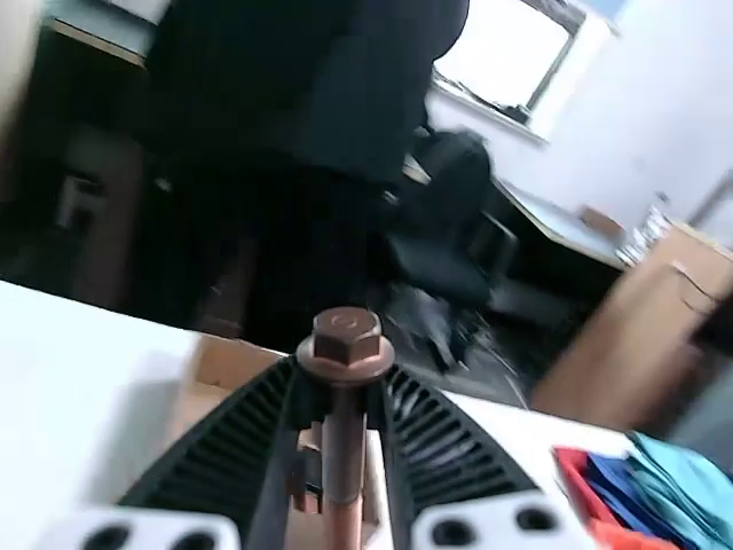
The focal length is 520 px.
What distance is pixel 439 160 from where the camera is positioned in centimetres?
181.2

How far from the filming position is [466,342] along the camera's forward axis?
189.5 cm

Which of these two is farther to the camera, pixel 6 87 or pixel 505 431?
pixel 6 87

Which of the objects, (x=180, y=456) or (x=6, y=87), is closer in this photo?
(x=180, y=456)

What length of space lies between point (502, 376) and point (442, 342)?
28.1 cm

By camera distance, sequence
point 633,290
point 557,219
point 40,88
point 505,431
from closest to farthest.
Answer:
point 505,431
point 40,88
point 633,290
point 557,219

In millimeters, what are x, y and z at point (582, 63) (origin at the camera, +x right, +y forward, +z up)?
(853, 2052, 830)

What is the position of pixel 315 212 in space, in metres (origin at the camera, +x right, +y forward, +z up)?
(-0.088, 0.889, 0.105)

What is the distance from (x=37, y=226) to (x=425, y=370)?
4.304 ft

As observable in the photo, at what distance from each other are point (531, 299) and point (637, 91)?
0.958 metres

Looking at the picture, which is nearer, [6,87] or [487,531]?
[487,531]

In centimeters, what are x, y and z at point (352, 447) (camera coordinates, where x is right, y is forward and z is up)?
(-0.3, 12.7, -4.3)

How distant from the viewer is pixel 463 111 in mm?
2097

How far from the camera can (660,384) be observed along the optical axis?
164.1 cm

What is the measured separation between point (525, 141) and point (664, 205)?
2.564 feet

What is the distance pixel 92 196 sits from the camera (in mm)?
1516

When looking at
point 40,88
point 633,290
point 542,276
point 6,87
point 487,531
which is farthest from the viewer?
point 542,276

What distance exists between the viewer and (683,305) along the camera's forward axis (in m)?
1.570

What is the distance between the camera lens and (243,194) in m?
0.840

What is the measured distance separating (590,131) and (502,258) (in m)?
0.792

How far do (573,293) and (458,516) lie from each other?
96.30 inches

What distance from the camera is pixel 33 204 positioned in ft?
4.899

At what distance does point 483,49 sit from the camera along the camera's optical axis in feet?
6.654
